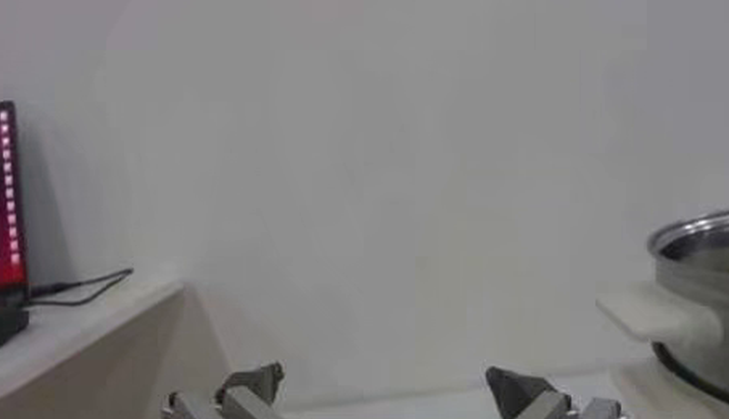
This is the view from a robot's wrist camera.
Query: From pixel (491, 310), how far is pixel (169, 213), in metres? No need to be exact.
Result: Somewhere around 0.42 metres.
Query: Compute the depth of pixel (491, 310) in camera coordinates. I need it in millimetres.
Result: Maybe 632 millimetres.
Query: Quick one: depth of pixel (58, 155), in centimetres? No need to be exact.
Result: Approximately 70 centimetres.
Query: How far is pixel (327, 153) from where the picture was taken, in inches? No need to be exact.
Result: I'd say 26 inches.
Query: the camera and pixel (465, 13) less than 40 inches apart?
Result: Yes.
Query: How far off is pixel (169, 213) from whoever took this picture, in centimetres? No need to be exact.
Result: 68 centimetres.
